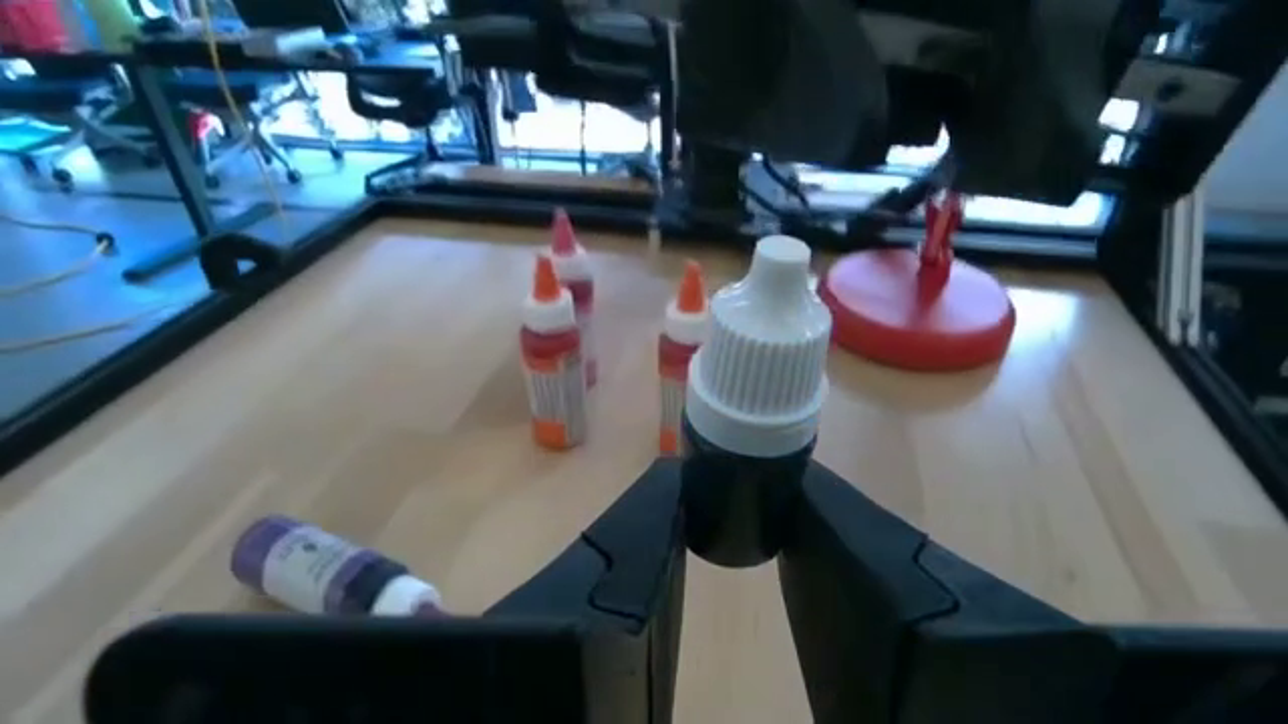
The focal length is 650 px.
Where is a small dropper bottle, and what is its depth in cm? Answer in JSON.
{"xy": [757, 379], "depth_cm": 7.9}
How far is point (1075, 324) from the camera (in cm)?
51.1
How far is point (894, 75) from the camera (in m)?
0.168
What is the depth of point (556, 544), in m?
0.337
